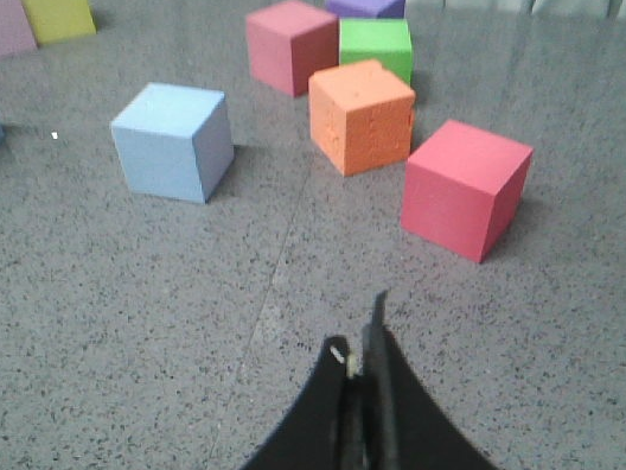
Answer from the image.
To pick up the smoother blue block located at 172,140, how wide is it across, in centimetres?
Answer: Approx. 9.2 centimetres
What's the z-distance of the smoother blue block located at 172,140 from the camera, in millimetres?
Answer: Approx. 393 millimetres
